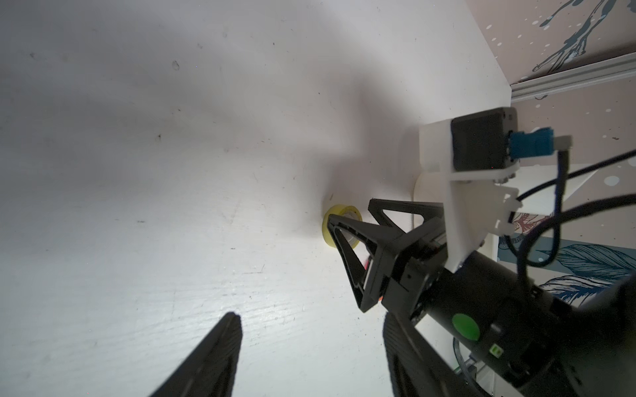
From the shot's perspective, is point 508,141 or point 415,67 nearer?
point 508,141

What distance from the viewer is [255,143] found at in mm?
187

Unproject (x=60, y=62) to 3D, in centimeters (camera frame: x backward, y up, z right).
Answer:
(-11.9, 6.7, -13.7)

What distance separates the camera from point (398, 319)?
8.6cm

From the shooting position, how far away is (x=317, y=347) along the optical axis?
0.777 ft

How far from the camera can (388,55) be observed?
0.971 feet

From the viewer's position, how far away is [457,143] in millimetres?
119

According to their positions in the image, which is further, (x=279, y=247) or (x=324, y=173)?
(x=324, y=173)

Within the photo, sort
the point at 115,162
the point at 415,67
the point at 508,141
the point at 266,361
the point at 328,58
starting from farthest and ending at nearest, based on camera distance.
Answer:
the point at 415,67
the point at 328,58
the point at 266,361
the point at 115,162
the point at 508,141

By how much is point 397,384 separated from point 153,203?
16.2 cm

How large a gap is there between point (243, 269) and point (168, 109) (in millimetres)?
123

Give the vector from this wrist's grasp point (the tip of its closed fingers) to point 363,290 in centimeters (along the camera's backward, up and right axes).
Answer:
(-7.9, -2.0, 3.8)

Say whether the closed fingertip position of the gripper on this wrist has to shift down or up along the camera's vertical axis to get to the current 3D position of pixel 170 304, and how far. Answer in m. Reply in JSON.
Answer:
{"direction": "down", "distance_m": 0.021}

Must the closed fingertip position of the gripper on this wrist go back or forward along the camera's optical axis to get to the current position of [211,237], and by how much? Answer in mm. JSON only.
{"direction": "forward", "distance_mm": 73}

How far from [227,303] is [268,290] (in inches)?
1.40

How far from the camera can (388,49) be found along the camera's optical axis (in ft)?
0.970

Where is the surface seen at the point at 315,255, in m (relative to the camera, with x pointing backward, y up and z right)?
(-0.231, -0.059, 0.001)

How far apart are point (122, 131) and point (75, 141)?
0.84 inches

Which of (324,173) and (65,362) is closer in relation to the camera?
(65,362)

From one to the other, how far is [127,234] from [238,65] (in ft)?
0.451

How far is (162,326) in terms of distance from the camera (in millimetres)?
151

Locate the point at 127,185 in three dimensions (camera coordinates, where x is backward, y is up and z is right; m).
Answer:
(-0.138, 0.005, -0.116)

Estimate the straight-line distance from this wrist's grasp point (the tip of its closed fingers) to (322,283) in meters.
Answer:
0.147

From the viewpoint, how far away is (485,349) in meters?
0.131

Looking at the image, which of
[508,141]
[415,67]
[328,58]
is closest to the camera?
[508,141]

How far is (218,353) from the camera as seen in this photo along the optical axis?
0.074 m

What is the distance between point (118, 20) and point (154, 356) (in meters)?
0.200
